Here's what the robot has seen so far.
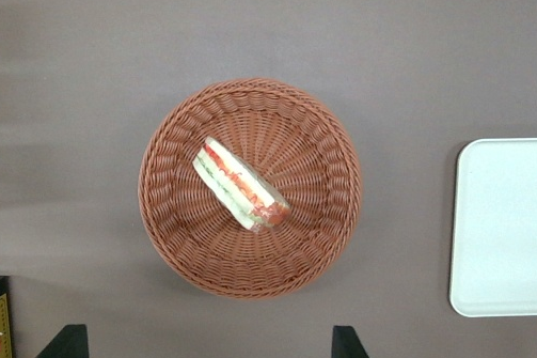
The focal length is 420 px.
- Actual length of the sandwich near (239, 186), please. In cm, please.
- 14.0 centimeters.
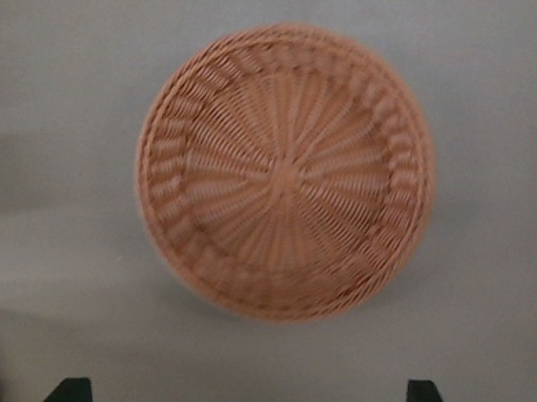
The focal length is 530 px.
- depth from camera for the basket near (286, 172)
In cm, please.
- 56.2 centimeters.
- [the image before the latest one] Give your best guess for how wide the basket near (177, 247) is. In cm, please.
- 29.1 centimeters.
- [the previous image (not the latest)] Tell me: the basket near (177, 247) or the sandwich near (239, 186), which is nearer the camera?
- The sandwich.
